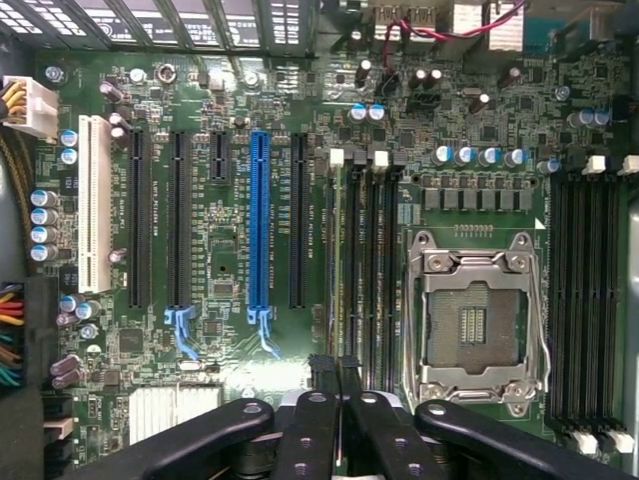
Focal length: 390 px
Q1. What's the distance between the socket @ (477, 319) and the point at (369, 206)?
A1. Close to 8.6 centimetres.

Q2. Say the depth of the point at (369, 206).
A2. Looks like 21.0 centimetres.

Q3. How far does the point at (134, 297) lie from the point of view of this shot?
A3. Maybe 19.7 centimetres.

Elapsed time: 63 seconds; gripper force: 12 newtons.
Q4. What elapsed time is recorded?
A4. The recorded elapsed time is 63 seconds.

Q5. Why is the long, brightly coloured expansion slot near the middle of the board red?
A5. That slot is not red; it is blue.

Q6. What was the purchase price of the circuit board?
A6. The photo cannot tell.

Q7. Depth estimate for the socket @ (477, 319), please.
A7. 21.5 centimetres or so.

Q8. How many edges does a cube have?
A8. Twelve edges

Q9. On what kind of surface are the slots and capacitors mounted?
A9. A green circuit board

